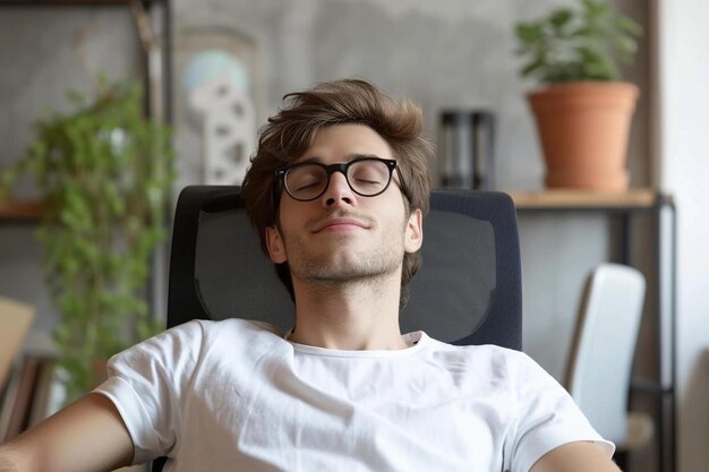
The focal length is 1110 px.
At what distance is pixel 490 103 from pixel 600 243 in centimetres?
50

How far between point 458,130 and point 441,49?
30 cm

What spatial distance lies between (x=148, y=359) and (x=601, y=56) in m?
1.73

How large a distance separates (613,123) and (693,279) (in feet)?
1.66

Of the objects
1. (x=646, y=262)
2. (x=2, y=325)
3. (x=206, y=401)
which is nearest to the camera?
(x=206, y=401)

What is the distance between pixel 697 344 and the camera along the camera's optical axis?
2967mm

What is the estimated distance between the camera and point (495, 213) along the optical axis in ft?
5.42

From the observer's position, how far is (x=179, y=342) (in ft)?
4.74

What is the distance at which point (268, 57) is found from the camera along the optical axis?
10.2 feet

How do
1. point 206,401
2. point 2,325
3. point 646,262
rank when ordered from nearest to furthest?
point 206,401 → point 2,325 → point 646,262

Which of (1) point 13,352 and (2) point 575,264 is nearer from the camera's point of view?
(1) point 13,352

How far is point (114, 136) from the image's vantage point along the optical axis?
283cm

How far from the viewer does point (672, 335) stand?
9.23 ft

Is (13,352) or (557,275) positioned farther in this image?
(557,275)

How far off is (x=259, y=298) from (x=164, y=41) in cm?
156

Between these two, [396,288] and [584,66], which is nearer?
[396,288]

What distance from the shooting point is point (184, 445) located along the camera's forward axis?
4.59 ft

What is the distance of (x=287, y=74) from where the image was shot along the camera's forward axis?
10.1 ft

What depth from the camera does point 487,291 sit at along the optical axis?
1634 mm

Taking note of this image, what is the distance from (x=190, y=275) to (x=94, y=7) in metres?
1.72

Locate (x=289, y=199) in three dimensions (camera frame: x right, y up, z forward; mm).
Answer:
(-89, 50, 1521)

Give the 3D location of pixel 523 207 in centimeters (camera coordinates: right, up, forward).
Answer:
(43, 7, 282)

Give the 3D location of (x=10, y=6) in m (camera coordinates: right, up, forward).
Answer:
(-0.96, 0.64, 3.08)
